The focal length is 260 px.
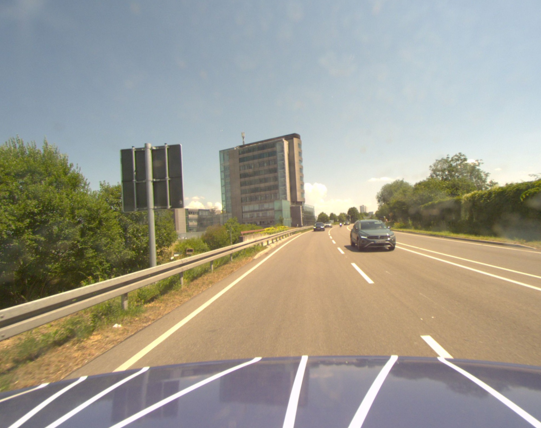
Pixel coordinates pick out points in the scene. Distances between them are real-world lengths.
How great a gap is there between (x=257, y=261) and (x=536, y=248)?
1243 centimetres

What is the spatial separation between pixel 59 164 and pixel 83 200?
196 centimetres

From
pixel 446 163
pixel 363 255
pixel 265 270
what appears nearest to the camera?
pixel 265 270

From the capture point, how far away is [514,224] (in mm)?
14022

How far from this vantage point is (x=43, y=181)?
44.7ft

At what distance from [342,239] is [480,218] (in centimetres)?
1070

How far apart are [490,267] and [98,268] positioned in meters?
22.1

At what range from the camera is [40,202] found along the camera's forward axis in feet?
39.9

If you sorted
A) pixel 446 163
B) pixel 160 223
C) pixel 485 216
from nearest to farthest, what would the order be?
pixel 485 216 → pixel 160 223 → pixel 446 163

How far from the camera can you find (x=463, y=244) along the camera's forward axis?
14.0 metres

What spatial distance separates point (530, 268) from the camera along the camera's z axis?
719 cm

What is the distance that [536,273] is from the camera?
6551mm

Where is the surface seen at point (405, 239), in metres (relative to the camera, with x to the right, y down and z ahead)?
(10.93, 2.00, 19.80)

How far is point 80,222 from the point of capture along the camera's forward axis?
1615 cm

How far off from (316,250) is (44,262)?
45.0 ft

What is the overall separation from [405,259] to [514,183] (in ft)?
37.9

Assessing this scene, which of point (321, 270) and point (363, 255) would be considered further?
point (363, 255)

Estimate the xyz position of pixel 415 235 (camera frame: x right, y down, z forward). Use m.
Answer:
(13.56, 2.01, 22.79)

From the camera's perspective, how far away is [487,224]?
16690 millimetres

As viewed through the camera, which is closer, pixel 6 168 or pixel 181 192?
pixel 181 192

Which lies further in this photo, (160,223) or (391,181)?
(391,181)

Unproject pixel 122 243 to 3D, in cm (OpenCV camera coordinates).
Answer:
(-1024, 217, 2045)

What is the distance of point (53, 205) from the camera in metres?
12.2
